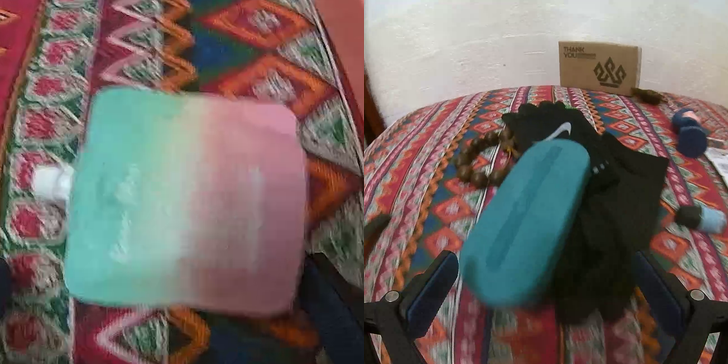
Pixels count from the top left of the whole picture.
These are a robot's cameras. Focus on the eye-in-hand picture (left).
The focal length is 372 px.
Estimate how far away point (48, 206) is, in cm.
12.9
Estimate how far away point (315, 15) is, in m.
0.155
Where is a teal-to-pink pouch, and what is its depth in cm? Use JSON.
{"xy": [185, 200], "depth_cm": 11.1}
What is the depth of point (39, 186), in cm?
12.7
